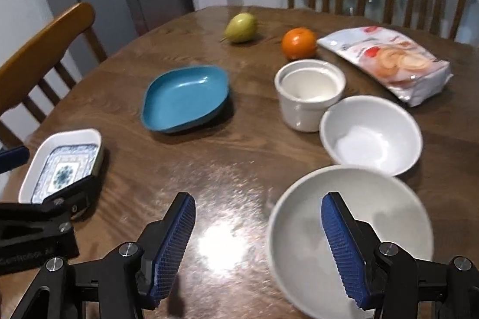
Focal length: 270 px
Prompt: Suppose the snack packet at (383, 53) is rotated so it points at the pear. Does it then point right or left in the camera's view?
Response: left

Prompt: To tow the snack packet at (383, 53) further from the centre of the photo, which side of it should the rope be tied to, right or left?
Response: right

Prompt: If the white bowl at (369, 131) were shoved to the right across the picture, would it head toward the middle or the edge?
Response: the edge

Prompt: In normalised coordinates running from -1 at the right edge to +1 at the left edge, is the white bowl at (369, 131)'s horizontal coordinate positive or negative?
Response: negative

